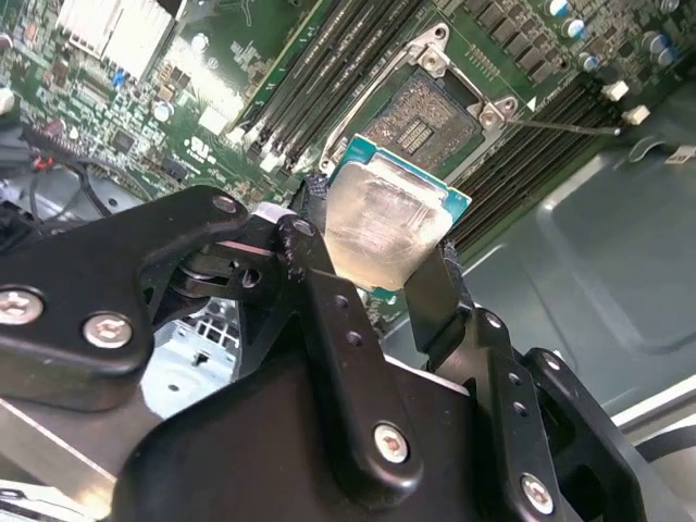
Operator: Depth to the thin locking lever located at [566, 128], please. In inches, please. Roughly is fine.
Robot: Around 10 in.
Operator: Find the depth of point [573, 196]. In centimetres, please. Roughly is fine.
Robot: I'd say 26 cm.
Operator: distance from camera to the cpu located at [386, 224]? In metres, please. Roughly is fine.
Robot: It's 0.14 m away.
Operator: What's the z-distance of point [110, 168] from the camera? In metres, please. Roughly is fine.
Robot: 0.27 m.
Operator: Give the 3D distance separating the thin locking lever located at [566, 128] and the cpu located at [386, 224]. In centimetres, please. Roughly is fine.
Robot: Around 16 cm.
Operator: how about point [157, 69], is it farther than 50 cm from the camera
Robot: no
